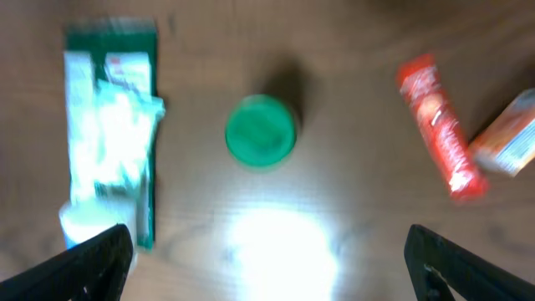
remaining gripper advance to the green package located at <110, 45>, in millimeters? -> about 301 mm
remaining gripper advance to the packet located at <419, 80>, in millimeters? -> about 214 mm
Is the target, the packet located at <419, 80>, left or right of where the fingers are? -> right
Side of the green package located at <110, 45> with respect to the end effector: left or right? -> left
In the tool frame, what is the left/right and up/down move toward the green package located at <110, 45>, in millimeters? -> left: 203 mm, up: 49 mm
